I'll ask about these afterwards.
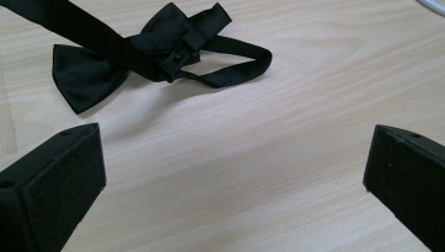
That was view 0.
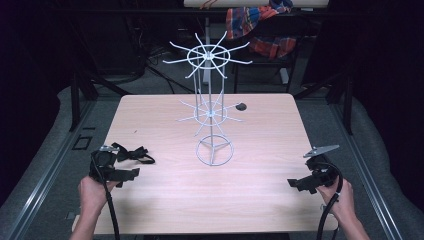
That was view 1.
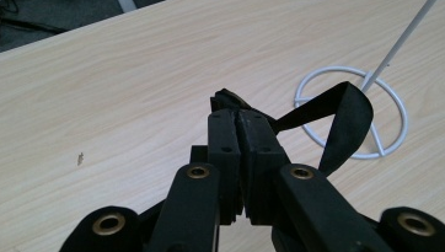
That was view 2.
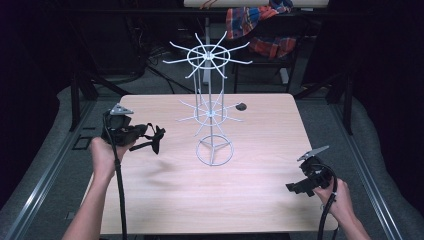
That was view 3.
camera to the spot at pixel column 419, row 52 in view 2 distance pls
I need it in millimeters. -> 401 mm
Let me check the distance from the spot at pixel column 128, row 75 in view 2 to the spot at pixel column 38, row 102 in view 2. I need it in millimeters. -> 118 mm
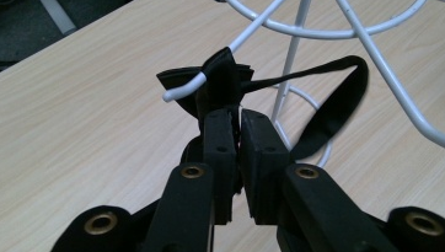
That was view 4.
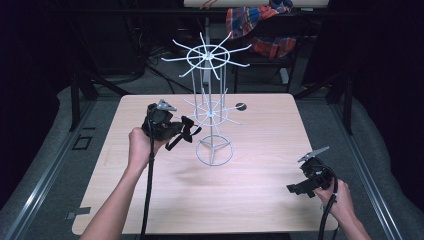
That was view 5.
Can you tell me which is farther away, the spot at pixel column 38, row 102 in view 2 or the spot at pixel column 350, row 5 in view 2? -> the spot at pixel column 350, row 5 in view 2
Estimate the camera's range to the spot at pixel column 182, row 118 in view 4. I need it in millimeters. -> 328 mm
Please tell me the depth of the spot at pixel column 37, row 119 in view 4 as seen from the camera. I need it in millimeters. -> 330 mm
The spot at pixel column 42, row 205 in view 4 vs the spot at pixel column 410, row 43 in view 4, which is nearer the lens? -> the spot at pixel column 42, row 205 in view 4
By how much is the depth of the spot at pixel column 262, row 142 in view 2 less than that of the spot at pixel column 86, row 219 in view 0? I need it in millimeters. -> 68 mm
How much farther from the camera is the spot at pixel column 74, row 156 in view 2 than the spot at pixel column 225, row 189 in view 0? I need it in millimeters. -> 128 mm
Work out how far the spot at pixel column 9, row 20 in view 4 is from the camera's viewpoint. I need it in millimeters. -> 1322 mm
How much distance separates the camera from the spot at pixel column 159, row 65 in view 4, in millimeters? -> 366 mm
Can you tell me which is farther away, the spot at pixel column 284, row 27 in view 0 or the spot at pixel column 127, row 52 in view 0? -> the spot at pixel column 284, row 27 in view 0
